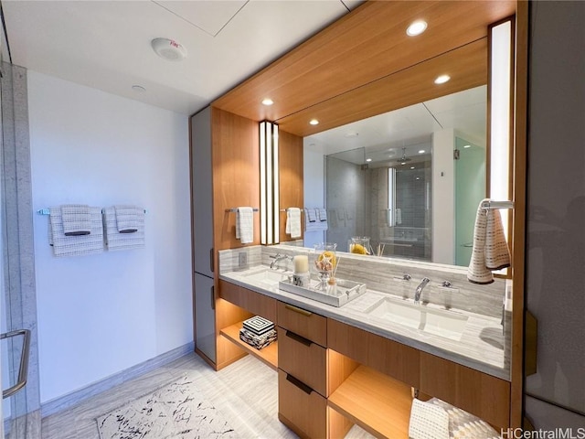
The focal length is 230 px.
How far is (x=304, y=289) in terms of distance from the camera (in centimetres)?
153

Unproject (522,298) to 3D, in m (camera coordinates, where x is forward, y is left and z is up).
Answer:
(0.71, -0.70, -0.24)

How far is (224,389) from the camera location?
6.31 ft

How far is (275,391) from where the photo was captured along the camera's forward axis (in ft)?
6.23

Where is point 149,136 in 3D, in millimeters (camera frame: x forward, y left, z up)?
(2111, 1293, 748)

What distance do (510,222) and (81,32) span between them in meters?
2.31

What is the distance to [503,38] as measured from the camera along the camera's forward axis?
3.51ft

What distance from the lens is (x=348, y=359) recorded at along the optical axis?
58.7 inches

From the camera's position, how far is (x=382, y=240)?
1.76 meters

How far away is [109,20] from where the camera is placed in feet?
3.81

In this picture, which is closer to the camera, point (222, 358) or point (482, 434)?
point (482, 434)

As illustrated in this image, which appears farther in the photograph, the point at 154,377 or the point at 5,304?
the point at 154,377

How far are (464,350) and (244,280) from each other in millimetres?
1471

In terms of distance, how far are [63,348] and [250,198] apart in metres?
1.83

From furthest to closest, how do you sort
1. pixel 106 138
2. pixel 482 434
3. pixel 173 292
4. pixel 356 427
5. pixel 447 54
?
pixel 173 292 → pixel 106 138 → pixel 356 427 → pixel 447 54 → pixel 482 434

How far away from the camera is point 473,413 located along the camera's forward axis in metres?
0.88

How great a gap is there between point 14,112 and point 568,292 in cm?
285

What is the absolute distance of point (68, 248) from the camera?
164 centimetres

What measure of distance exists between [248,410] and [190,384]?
60cm

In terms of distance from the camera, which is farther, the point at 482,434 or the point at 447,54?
the point at 447,54

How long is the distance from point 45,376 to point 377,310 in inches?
91.8

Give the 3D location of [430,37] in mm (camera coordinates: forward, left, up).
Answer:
(1161, -684, 907)

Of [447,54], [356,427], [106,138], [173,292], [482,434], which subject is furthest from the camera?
[173,292]
